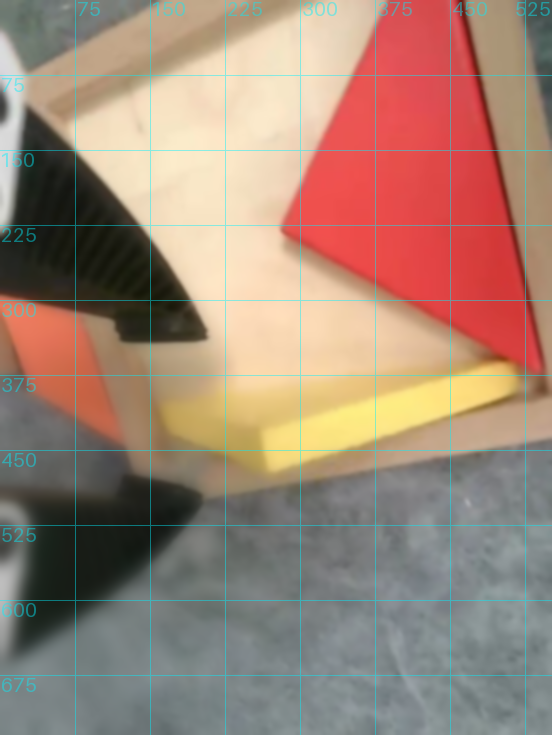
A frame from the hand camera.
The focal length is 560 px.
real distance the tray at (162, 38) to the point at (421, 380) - 106 millimetres
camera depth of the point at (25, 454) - 189 millimetres
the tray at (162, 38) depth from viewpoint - 140 millimetres
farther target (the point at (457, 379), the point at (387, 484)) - the point at (387, 484)
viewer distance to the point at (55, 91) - 148 millimetres
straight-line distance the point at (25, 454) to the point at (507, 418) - 151 millimetres
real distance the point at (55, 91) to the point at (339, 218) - 83 millimetres
